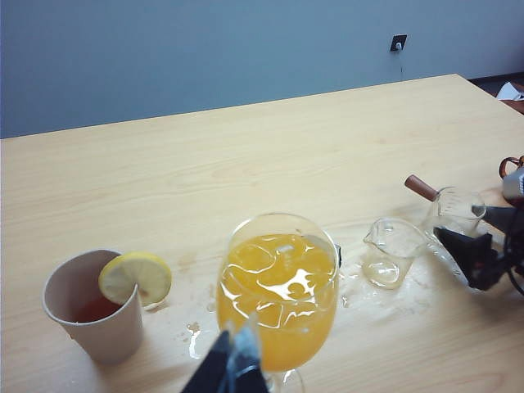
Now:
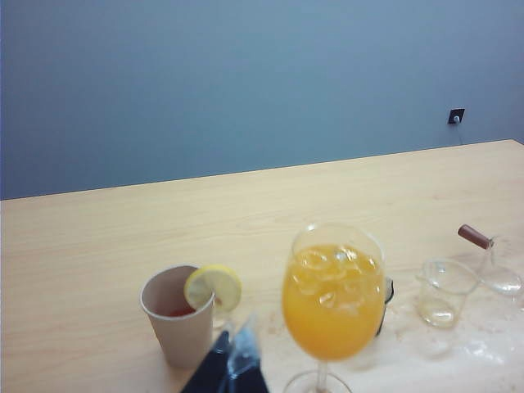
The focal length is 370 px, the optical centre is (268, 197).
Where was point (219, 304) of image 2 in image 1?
[146, 295]
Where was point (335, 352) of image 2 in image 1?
[280, 369]
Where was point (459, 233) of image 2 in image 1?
[406, 184]
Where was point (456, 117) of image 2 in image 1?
[398, 44]
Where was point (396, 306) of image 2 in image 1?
[343, 268]
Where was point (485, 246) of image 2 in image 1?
[432, 199]
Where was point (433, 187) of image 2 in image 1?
[380, 130]
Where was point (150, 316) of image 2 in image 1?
[56, 322]
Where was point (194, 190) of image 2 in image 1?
[115, 139]
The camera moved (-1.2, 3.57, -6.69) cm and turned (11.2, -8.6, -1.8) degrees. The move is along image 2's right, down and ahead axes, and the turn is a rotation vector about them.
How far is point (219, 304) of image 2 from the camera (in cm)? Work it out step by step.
Match in image 1: (146, 295)
Lens distortion: small
Corrected for the turn = (146, 295) rotated by (-11.2, 8.6, 1.8) degrees = (195, 369)
Shift in y = 369 − 304 = 65 px
Pixels from centre = 369 − 197 = 172 px
Depth = (focal length × move down − pixels from centre × move ahead) / shift = (370 × 3.57 − 172 × (-6.69)) / 65 = (1320.9 − (-1150.68)) / 65 = 2471.58 / 65 = 38.0 cm
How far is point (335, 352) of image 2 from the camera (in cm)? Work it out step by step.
Match in image 1: (280, 369)
Lens distortion: small
Corrected for the turn = (280, 369) rotated by (-11.2, 8.6, 1.8) degrees = (334, 472)
Shift in y = 472 − 352 = 120 px
Pixels from centre = 472 − 197 = 275 px
Depth = (focal length × move down − pixels from centre × move ahead) / shift = (370 × 3.57 − 275 × (-6.69)) / 120 = (1320.9 − (-1839.75)) / 120 = 3160.65 / 120 = 26.3 cm
